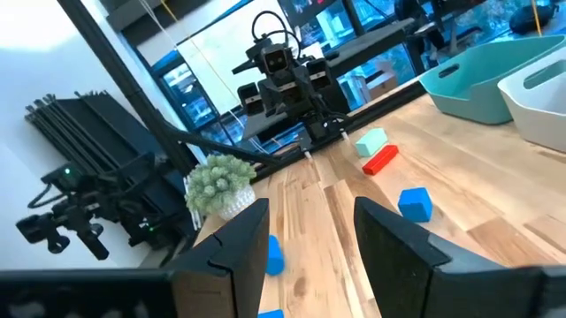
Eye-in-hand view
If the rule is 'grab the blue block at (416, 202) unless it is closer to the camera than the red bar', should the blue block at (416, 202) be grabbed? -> no
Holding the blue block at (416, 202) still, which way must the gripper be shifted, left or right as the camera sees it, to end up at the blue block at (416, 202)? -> right
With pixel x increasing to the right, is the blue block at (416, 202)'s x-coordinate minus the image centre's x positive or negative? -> positive
